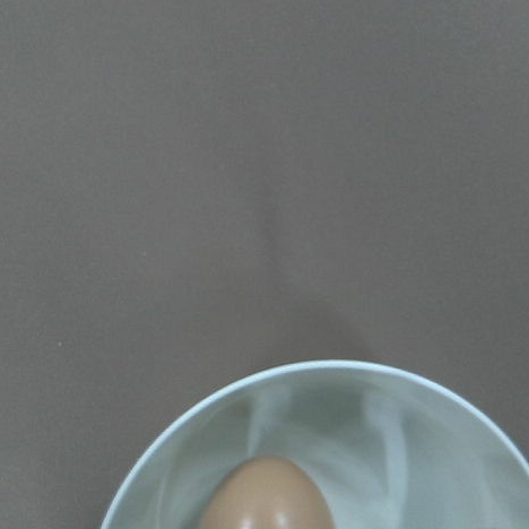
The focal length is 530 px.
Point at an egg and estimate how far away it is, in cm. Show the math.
Position in the image: (266, 494)
Endpoints: (214, 492), (320, 492)
Size in the image = 320 − 214 = 106 px
True size ≈ 3.2 cm
Depth = focal length × true size / size in the image = 530 × 3.2 / 106 = 16.0 cm
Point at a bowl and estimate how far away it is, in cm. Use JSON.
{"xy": [397, 452], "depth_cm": 17.4}
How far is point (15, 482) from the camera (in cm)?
17.2
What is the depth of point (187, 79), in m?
0.179
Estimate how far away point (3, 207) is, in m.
0.175
